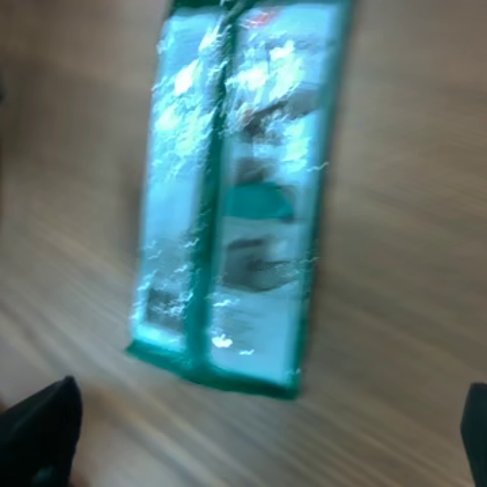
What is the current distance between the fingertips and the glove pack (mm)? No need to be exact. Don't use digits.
two hundred four millimetres

